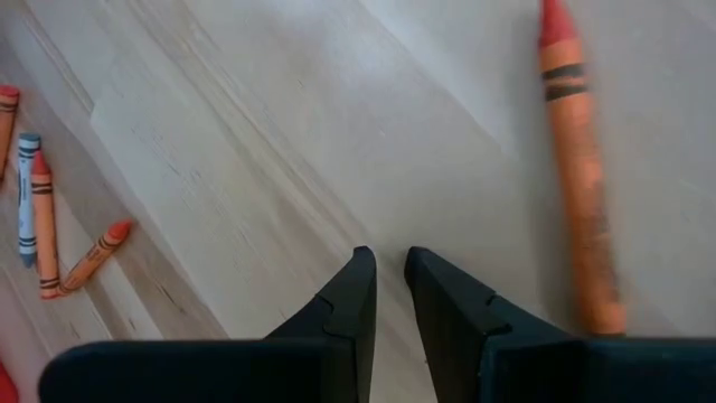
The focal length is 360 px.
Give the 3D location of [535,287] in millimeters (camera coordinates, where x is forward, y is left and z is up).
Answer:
(93, -44, -22)

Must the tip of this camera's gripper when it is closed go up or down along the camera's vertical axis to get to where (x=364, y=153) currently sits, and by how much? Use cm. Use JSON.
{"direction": "up", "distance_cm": 3.3}

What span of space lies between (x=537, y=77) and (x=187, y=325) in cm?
17.3

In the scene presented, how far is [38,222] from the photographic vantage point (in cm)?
21.4

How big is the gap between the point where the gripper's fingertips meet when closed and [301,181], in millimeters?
43

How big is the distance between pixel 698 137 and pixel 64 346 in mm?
333

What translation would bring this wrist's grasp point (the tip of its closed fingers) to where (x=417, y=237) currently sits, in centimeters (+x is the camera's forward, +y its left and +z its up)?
(-0.3, -0.5, 0.8)

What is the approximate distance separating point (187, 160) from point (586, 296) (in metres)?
0.146

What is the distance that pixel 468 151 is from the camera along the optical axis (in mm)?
95

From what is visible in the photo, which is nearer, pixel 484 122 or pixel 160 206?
pixel 484 122

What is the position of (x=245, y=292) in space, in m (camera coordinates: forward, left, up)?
(0.146, 0.048, -0.037)

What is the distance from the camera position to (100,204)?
0.186 m

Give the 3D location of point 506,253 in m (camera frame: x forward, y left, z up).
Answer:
(0.095, -0.037, -0.014)

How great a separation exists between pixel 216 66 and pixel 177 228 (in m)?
0.073

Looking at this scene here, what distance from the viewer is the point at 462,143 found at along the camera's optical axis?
0.095m

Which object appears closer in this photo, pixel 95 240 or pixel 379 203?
pixel 379 203

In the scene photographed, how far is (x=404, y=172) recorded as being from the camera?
4.11 inches

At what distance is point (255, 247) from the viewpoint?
0.138m

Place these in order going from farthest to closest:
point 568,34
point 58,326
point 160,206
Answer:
point 58,326, point 160,206, point 568,34

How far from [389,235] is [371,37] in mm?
57

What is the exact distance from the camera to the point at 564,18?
0.079 metres

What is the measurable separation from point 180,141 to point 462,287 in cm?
12.7

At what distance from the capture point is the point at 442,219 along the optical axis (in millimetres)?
102

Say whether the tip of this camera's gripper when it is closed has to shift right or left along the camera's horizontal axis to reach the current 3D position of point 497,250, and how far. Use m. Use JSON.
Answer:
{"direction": "right", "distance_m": 0.024}

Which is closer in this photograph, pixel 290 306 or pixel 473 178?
pixel 473 178

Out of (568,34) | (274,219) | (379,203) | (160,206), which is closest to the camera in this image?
(568,34)

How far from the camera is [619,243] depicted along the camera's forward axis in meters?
0.083
